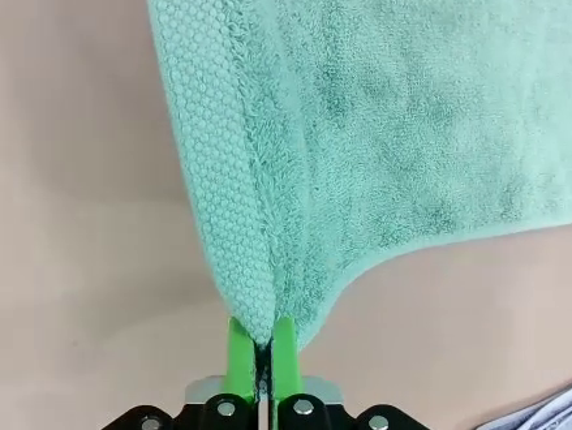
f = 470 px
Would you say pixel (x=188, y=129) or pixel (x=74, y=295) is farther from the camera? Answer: Pixel (x=74, y=295) is farther.
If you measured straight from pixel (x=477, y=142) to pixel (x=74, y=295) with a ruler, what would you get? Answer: It's about 20.3 cm.
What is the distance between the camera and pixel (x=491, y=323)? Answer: I'd estimate 27.2 cm.
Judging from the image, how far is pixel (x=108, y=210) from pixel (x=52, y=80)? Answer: Roughly 6.1 cm in a straight line.
